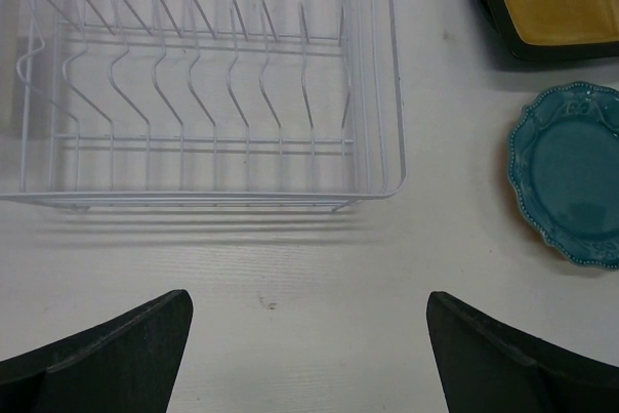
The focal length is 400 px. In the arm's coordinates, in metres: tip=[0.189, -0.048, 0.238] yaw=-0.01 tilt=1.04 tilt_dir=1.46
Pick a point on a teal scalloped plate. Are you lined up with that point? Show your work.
Teal scalloped plate: pixel (581, 166)
Where the gripper would land if lowered vertically: (278, 306)
Gap right in the image: about 0.316 m
Gap up in the image: about 0.148 m
Image right, in the arm's axes = (cos(yaw), sin(yaw)) = (cos(-0.01), sin(-0.01)) = (1.000, -0.010)
Image up, in the arm's axes = (-sin(yaw), cos(yaw)) = (0.010, 1.000)
Move = gap right * image right + gap up * image up = 0.316 * (1.000, -0.010) + 0.148 * (0.010, 1.000) = (0.317, 0.145) m
New position = tip + move = (0.189, -0.048) + (0.317, 0.145) = (0.506, 0.097) m
Distance to move = sqrt(0.317^2 + 0.145^2) = 0.349 m
Lined up (within 0.02 m)? 0.349 >= 0.02, so no
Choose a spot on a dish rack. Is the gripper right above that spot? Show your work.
Dish rack: pixel (195, 102)
Where the gripper would land if lowered vertically: (278, 306)
Gap right in the image: about -0.086 m
Gap up in the image: about 0.197 m
Image right, in the arm's axes = (cos(yaw), sin(yaw)) = (cos(-0.01), sin(-0.01)) = (1.000, -0.010)
Image up, in the arm's axes = (-sin(yaw), cos(yaw)) = (0.010, 1.000)
Move = gap right * image right + gap up * image up = -0.086 * (1.000, -0.010) + 0.197 * (0.010, 1.000) = (-0.084, 0.198) m
New position = tip + move = (0.189, -0.048) + (-0.084, 0.198) = (0.105, 0.150) m
Distance to move = sqrt((-0.084)^2 + 0.198^2) = 0.215 m
Lined up (within 0.02 m)? 0.215 >= 0.02, so no
